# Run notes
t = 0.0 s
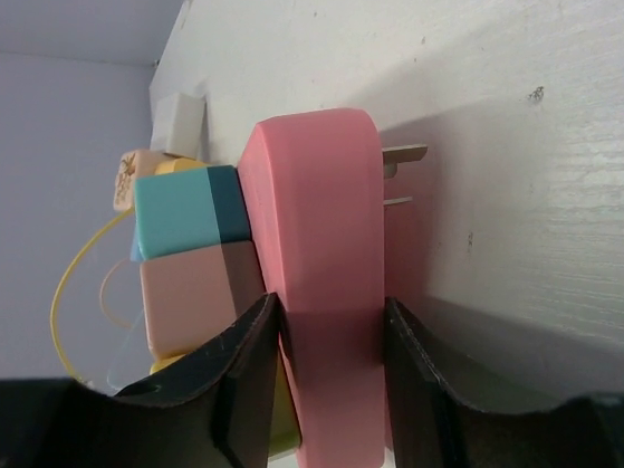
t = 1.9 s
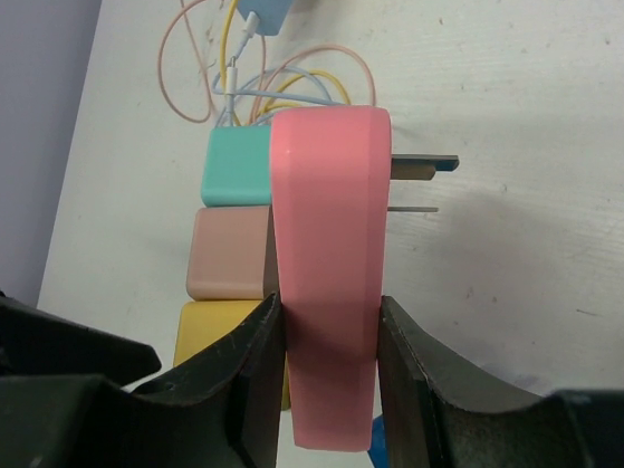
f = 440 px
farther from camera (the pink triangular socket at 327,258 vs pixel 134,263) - Pixel 134,263.
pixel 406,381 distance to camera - 8.4 cm.
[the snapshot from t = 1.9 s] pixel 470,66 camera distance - 28.2 cm.
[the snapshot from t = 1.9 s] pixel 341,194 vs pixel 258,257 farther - Pixel 258,257.
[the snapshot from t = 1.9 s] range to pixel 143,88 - 55.6 cm.
